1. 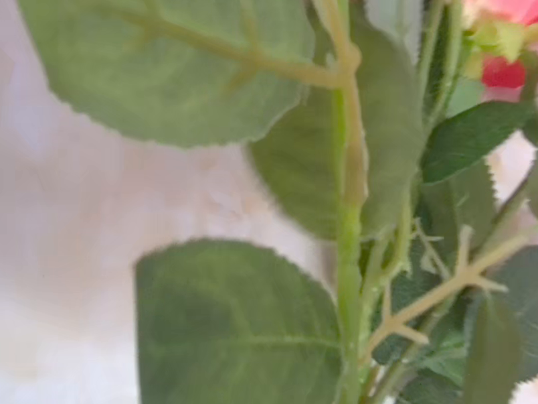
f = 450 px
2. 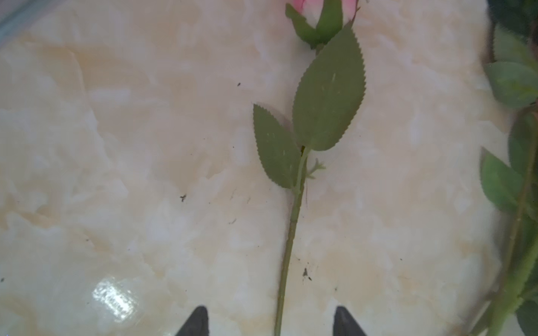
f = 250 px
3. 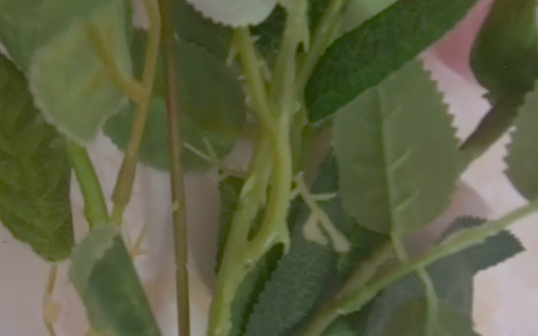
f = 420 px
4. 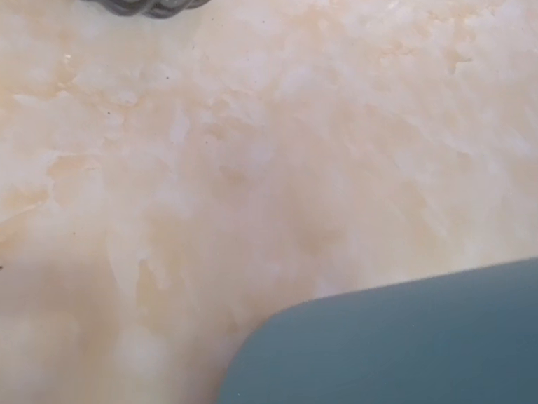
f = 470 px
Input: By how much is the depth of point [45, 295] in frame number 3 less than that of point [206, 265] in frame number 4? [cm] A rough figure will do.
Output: 7 centimeters
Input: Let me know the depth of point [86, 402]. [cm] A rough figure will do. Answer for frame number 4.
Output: ~13 centimeters
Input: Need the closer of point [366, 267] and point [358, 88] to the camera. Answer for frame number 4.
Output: point [366, 267]
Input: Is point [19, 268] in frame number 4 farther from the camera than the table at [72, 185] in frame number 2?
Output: no
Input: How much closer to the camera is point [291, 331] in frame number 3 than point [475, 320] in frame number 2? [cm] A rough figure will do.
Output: 7 centimeters
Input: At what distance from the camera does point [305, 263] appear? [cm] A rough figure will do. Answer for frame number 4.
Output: ~19 centimeters
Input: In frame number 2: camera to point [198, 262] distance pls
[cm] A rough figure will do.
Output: ~16 centimeters
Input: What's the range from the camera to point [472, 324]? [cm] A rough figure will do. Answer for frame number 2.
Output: ~19 centimeters
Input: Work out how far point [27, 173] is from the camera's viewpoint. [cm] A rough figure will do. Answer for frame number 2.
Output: ~15 centimeters
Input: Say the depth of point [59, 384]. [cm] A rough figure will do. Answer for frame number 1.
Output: ~15 centimeters
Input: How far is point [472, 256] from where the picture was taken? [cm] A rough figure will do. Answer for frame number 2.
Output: ~20 centimeters
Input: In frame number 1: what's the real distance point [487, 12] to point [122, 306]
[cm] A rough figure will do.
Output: ~15 centimeters
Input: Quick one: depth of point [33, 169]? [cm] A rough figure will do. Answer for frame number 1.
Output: ~15 centimeters
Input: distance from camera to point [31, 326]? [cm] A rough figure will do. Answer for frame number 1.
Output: ~14 centimeters
